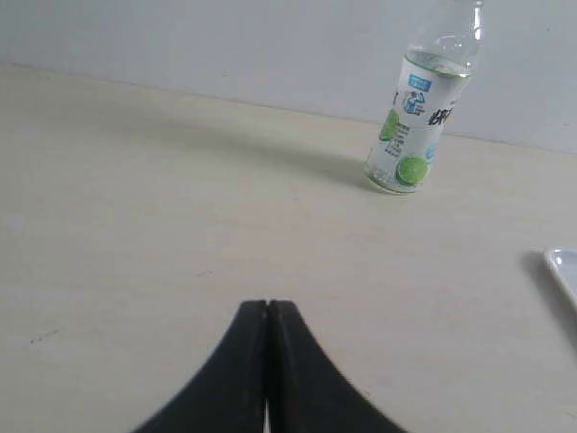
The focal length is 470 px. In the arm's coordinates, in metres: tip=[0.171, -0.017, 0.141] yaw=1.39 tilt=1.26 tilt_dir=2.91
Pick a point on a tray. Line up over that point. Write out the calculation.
Tray: at (564, 271)
Going straight down, the gripper lands: below the picture
Gap right in the picture ≈ 0.319 m
Gap up in the picture ≈ 0.250 m
Picture right, in the arm's axes = (cos(yaw), sin(yaw)) = (cos(1.39), sin(1.39)) = (0.180, 0.984)
Picture up, in the arm's axes = (-sin(yaw), cos(yaw)) = (-0.984, 0.180)
Move = gap right * picture right + gap up * picture up = 0.319 * (0.180, 0.984) + 0.250 * (-0.984, 0.180) = (-0.189, 0.359) m
Target = tip + move = (0.171, -0.017) + (-0.189, 0.359) = (-0.018, 0.342) m
Distance to move = sqrt((-0.189)^2 + 0.359^2) = 0.406 m
Already lined up (within 0.02 m)? 0.406 >= 0.02, so no
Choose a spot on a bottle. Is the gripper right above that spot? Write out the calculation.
Bottle: at (418, 120)
Going straight down, the gripper lands: below the picture
Gap right in the picture ≈ 0.171 m
Gap up in the picture ≈ 0.363 m
Picture right, in the arm's axes = (cos(yaw), sin(yaw)) = (cos(1.39), sin(1.39)) = (0.180, 0.984)
Picture up, in the arm's axes = (-sin(yaw), cos(yaw)) = (-0.984, 0.180)
Move = gap right * picture right + gap up * picture up = 0.171 * (0.180, 0.984) + 0.363 * (-0.984, 0.180) = (-0.326, 0.234) m
Target = tip + move = (0.171, -0.017) + (-0.326, 0.234) = (-0.155, 0.217) m
Distance to move = sqrt((-0.326)^2 + 0.234^2) = 0.401 m
Lined up (within 0.02 m)? 0.401 >= 0.02, so no
